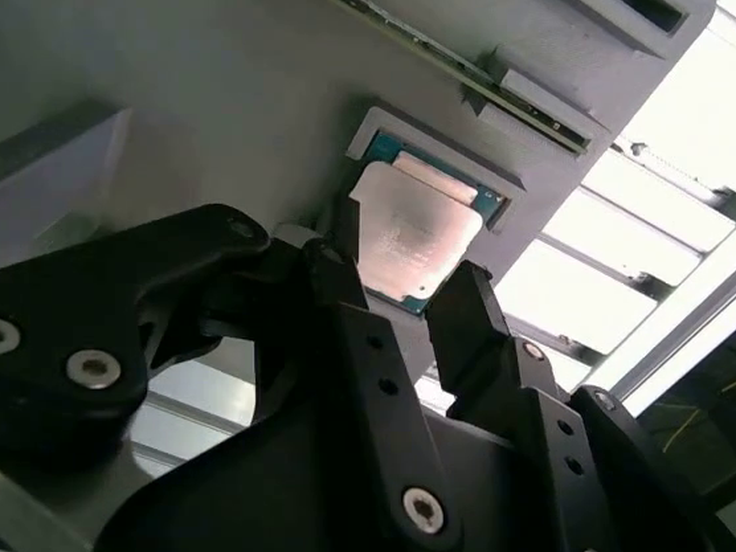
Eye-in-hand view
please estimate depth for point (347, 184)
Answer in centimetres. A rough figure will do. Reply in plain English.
From the viewpoint of this photo, point (347, 184) is 18 cm away.
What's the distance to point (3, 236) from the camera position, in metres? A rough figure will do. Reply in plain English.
The distance between the lens and point (3, 236) is 0.13 m.
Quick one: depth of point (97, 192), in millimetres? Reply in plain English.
In this image, the depth of point (97, 192) is roughly 184 mm.
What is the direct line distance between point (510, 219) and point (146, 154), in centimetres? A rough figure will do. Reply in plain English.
distance from point (510, 219) to point (146, 154) is roughly 13 cm
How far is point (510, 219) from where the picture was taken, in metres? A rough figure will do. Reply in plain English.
Point (510, 219) lies at roughly 0.18 m from the camera.
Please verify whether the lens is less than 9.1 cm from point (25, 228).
no
